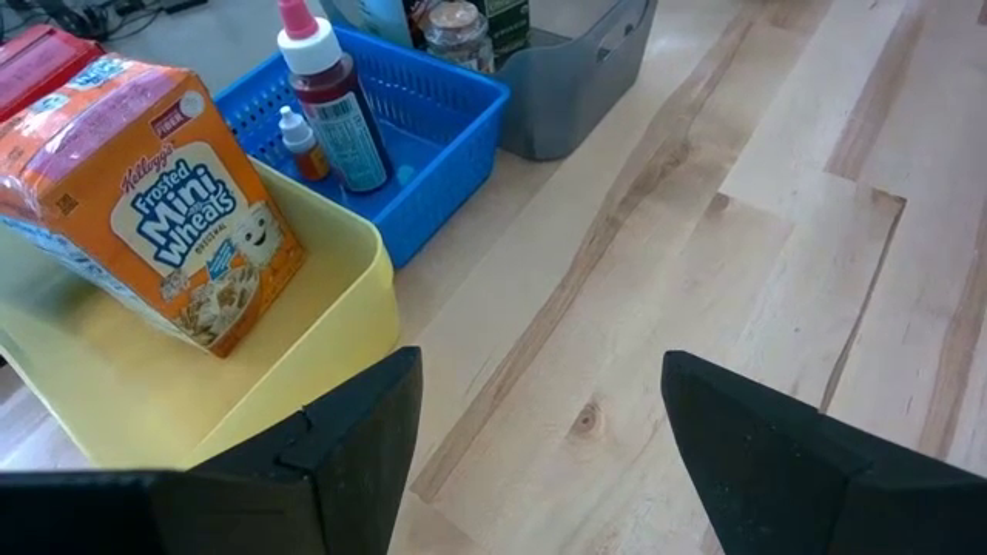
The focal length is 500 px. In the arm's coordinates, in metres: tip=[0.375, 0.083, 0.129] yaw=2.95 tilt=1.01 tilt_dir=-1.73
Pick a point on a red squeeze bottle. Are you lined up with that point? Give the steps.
Red squeeze bottle: at (333, 100)
Going straight down, the gripper lands at: (539, 507)
Error right in the image ≈ -0.096 m
Error up in the image ≈ 0.177 m
Image right, in the arm's axes = (cos(yaw), sin(yaw)) = (cos(2.95), sin(2.95)) = (-0.982, 0.190)
Image up, in the arm's axes = (-sin(yaw), cos(yaw)) = (-0.190, -0.982)
Move = error right × image right + error up × image up = -0.096 × (-0.982, 0.190) + 0.177 × (-0.190, -0.982) = (0.061, -0.192) m
Target = tip + move = (0.375, 0.083) + (0.061, -0.192) = (0.436, -0.109) m
Length of the move = √(0.061² + (-0.192)²) = 0.201 m
Lined up (within 0.02 m)? 0.201 ≥ 0.02, so no
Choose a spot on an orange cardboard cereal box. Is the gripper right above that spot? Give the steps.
Orange cardboard cereal box: at (170, 201)
Going straight down, the gripper lands at: (539, 507)
Error right in the image ≈ -0.142 m
Error up in the image ≈ 0.094 m
Image right, in the arm's axes = (cos(yaw), sin(yaw)) = (cos(2.95), sin(2.95)) = (-0.982, 0.190)
Image up, in the arm's axes = (-sin(yaw), cos(yaw)) = (-0.190, -0.982)
Move = error right × image right + error up × image up = -0.142 × (-0.982, 0.190) + 0.094 × (-0.190, -0.982) = (0.122, -0.119) m
Target = tip + move = (0.375, 0.083) + (0.122, -0.119) = (0.497, -0.036) m
Length of the move = √(0.122² + (-0.119)²) = 0.170 m
Lined up (within 0.02 m)? 0.170 ≥ 0.02, so no
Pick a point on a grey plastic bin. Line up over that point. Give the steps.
Grey plastic bin: at (594, 77)
Going straight down, the gripper lands at: (539, 507)
Error right in the image ≈ 0.041 m
Error up in the image ≈ 0.212 m
Image right, in the arm's axes = (cos(yaw), sin(yaw)) = (cos(2.95), sin(2.95)) = (-0.982, 0.190)
Image up, in the arm's axes = (-sin(yaw), cos(yaw)) = (-0.190, -0.982)
Move = error right × image right + error up × image up = 0.041 × (-0.982, 0.190) + 0.212 × (-0.190, -0.982) = (-0.081, -0.200) m
Target = tip + move = (0.375, 0.083) + (-0.081, -0.200) = (0.294, -0.117) m
Length of the move = √((-0.081)² + (-0.200)²) = 0.216 m
Lined up to begin with (within 0.02 m)? 0.216 ≥ 0.02, so no
